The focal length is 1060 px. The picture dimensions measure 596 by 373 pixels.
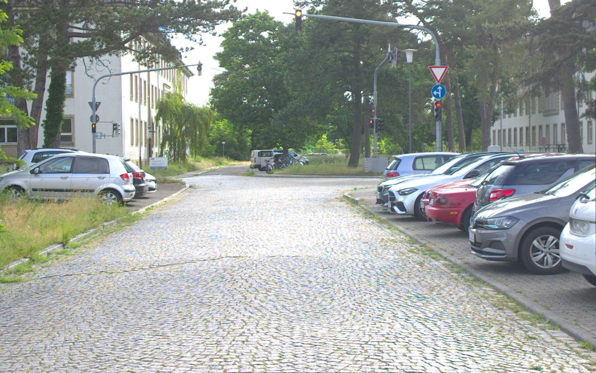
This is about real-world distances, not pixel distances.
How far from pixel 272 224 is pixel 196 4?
26.1 meters

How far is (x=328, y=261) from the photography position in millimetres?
14772

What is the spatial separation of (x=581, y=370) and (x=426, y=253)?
8.86 meters

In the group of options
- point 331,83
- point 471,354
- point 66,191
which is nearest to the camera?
point 471,354

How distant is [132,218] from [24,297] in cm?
1343

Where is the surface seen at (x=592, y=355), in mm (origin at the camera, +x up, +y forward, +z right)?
(-1370, 8485, 2363)

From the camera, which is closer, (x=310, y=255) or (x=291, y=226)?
(x=310, y=255)

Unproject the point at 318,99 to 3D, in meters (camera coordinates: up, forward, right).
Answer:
(5.46, 70.71, 1.49)

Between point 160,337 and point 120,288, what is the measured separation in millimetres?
3452

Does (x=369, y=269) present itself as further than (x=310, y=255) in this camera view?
No

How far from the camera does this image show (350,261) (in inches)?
584

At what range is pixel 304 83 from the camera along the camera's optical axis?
234 ft

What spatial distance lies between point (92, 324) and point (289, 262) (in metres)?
5.28

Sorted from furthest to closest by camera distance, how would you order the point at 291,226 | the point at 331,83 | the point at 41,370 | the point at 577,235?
1. the point at 331,83
2. the point at 291,226
3. the point at 577,235
4. the point at 41,370

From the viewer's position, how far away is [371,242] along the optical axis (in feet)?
59.4

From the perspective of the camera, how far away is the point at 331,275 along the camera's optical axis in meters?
13.2

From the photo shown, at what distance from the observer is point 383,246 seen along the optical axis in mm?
17321

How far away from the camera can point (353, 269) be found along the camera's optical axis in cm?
1384

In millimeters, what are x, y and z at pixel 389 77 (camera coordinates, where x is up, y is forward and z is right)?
(6724, 68292, 5970)

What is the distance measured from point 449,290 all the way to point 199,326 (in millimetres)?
3781

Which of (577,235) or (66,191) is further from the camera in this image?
(66,191)

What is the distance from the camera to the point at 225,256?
50.2ft

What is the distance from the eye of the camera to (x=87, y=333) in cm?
901
